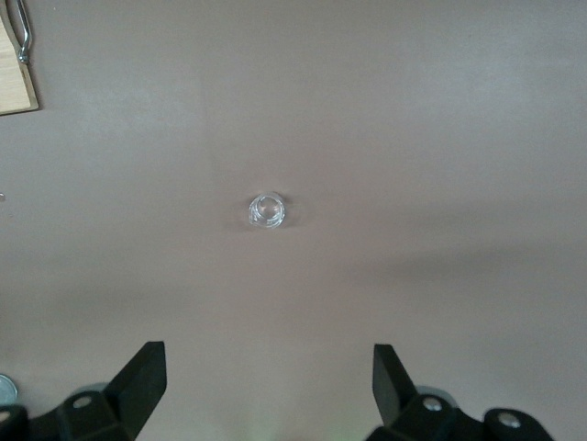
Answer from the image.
1. whats closer to the camera the point at (492,356) or the point at (268,50)
The point at (268,50).
2. Estimate how far from the lens the point at (487,372) is. (in millimeters)
It's roughly 609 mm from the lens.
3. How far away does the point at (473,287) sit from the point where this was shot in millimeters?
575 mm.
4. how far is the point at (492,356) from the point at (498,314) in real life
(in millimeters)
Just about 79 mm.
5. depth of the point at (498,314)
(in millimeters)
Maybe 586 mm.
6. Let me know whether the point at (164,83) is farther from the camera than 300 mm.
yes
7. What's the camera depth reading for the point at (250,129) in millimeters?
Estimated at 519 mm.
8. Estimate the distance that separates the point at (250,129) and the point at (473,287). (in millimeters)
~434 mm
